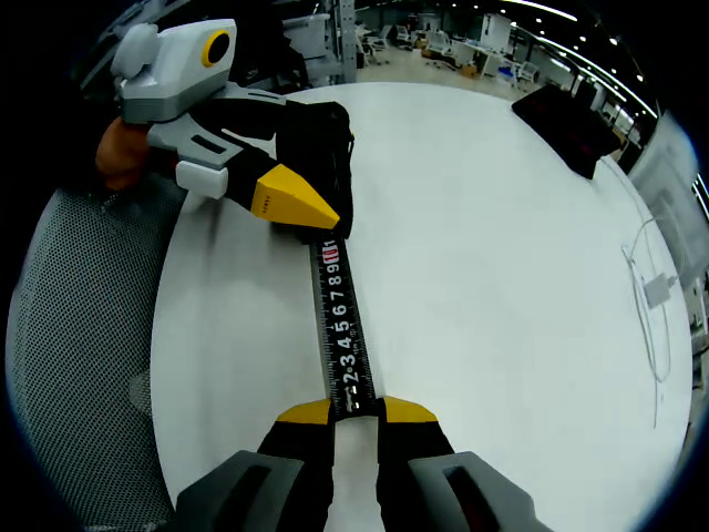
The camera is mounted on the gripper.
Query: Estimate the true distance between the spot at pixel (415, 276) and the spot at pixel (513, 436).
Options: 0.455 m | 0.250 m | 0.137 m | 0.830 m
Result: 0.137 m
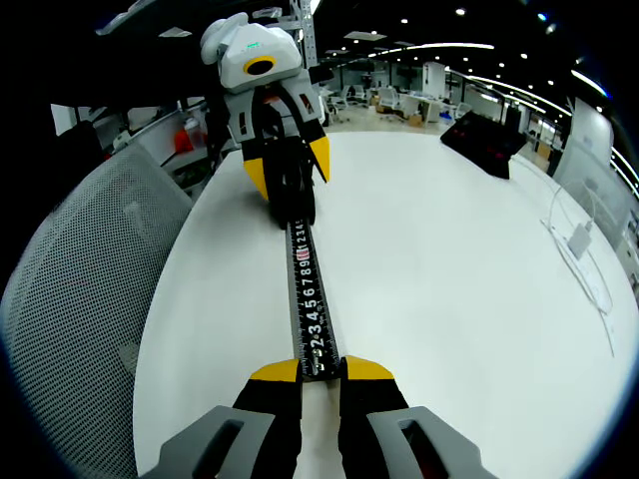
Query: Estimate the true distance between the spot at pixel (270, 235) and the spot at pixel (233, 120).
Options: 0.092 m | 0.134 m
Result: 0.134 m
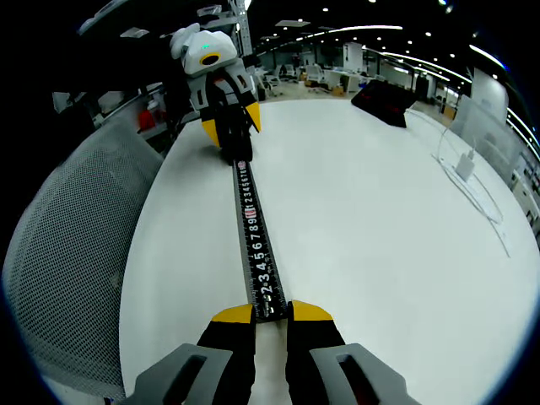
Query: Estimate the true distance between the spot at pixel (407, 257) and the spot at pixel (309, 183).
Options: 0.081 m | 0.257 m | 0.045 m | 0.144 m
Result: 0.144 m
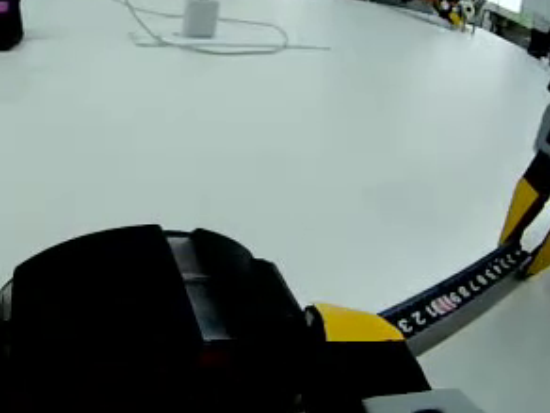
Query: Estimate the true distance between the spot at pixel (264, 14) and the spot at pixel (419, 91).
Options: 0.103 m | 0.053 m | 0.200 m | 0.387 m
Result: 0.387 m
